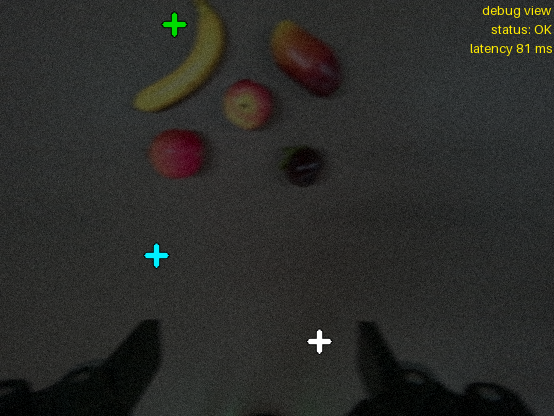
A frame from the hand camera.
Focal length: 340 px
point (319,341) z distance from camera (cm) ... 64.2
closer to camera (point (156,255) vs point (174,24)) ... point (174,24)
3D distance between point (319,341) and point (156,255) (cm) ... 34.5
